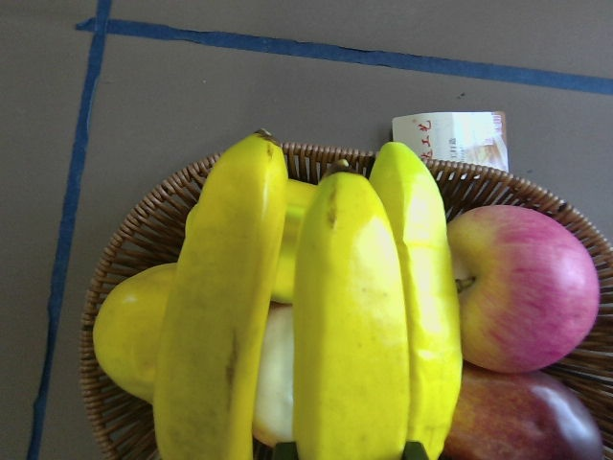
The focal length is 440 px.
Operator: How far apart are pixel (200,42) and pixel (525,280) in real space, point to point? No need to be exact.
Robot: 10 in
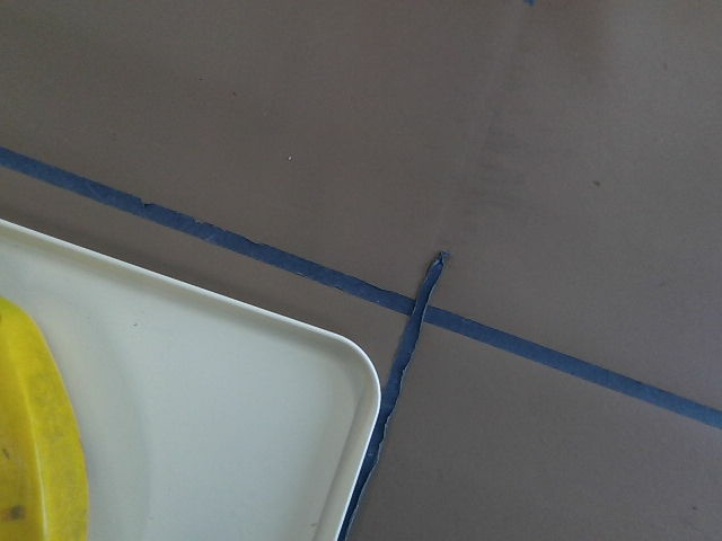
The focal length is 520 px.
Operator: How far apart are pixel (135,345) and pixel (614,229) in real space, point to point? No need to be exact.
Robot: 11 in
